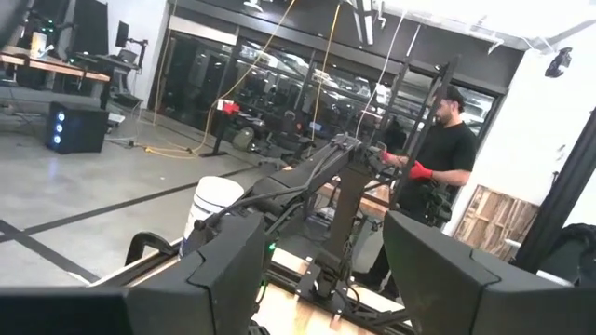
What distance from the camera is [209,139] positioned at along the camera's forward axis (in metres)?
5.11

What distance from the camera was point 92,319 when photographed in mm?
35

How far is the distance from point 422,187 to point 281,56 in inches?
142.18

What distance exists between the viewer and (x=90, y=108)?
3.23m

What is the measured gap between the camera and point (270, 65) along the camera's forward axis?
4.86 metres

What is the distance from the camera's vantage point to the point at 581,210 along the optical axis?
331.3cm

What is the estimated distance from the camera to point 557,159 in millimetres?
4035

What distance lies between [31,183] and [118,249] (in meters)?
1.11

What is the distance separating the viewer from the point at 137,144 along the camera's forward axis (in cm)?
409.1

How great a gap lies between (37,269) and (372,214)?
6.313ft

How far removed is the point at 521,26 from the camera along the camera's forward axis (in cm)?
379.6

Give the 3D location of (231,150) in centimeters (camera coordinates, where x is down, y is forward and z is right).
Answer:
(-35.2, 526.3, -119.3)

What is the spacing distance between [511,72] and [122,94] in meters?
5.89

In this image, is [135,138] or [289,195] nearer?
[289,195]

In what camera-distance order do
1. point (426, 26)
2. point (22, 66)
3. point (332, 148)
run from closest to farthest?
point (332, 148)
point (22, 66)
point (426, 26)

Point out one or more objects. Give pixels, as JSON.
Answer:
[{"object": "person", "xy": [447, 148]}]

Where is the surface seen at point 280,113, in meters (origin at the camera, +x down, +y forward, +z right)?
(-0.908, 4.858, -0.308)
